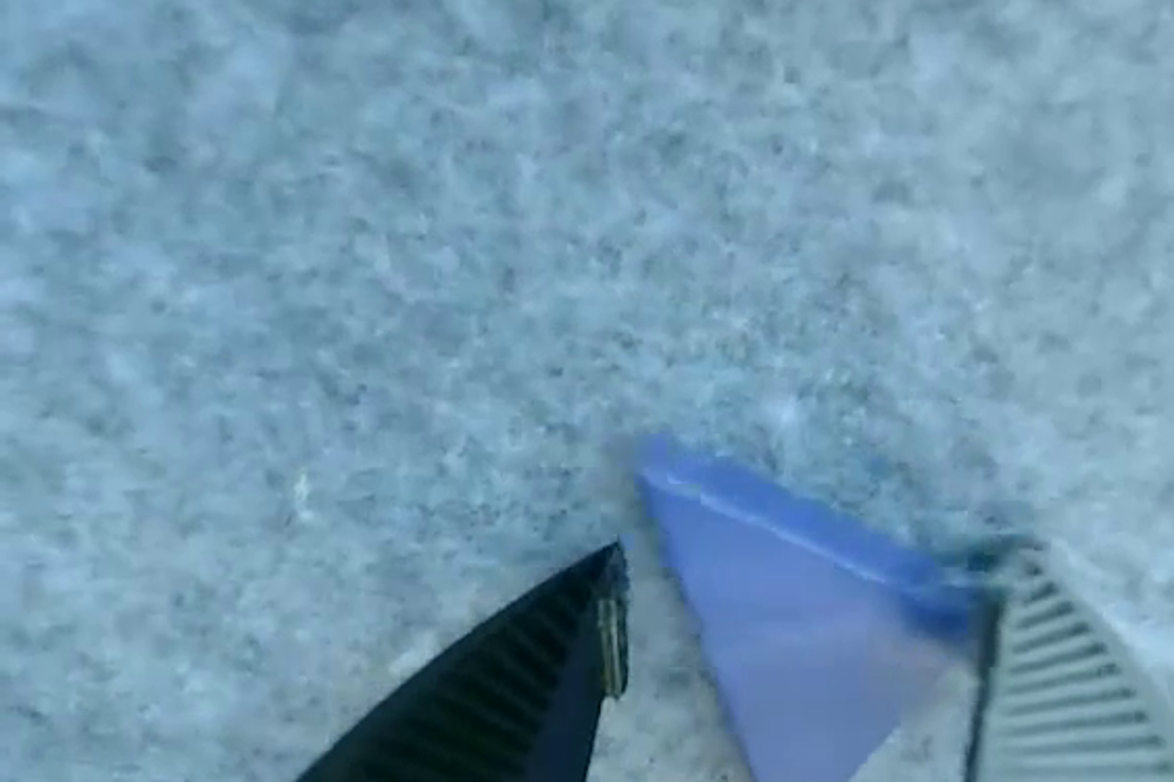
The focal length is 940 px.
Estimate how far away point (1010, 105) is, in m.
0.090
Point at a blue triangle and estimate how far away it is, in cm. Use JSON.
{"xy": [803, 664], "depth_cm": 11.6}
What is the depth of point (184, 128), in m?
0.094
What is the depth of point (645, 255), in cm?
9.7
